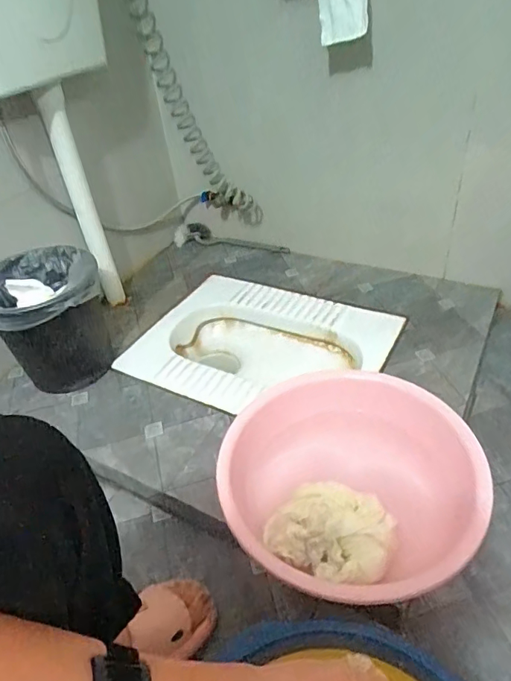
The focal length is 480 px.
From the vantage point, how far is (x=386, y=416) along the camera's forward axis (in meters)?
0.803

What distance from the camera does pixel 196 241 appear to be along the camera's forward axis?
1531 mm

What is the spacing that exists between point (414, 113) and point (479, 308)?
2.176ft

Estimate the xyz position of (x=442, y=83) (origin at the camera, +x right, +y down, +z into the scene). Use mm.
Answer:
(488, -672, 1245)

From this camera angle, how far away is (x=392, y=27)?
1087mm

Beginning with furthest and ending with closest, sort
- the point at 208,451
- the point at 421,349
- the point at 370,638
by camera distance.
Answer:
the point at 421,349 > the point at 208,451 > the point at 370,638

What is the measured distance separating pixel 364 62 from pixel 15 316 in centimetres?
101.2

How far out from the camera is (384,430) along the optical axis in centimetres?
79.5

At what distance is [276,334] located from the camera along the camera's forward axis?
4.007 ft

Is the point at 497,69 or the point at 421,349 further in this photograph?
the point at 497,69

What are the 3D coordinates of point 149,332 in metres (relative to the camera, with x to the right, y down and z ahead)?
(-0.260, -0.019, 1.166)

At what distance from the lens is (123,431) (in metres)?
0.930

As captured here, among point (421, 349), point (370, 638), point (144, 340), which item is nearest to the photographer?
point (370, 638)

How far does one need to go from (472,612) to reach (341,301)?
0.729 m

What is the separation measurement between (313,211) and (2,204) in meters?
0.966

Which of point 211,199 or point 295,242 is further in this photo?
point 295,242

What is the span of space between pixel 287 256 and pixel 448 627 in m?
1.027

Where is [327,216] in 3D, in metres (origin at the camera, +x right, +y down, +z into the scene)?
(0.252, -0.434, 1.668)

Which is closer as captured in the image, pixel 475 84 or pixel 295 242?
pixel 475 84

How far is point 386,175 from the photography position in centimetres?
154.0

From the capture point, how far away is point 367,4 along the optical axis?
99.8cm

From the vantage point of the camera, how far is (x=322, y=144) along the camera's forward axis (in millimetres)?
1534

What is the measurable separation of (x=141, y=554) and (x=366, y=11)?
1.156m
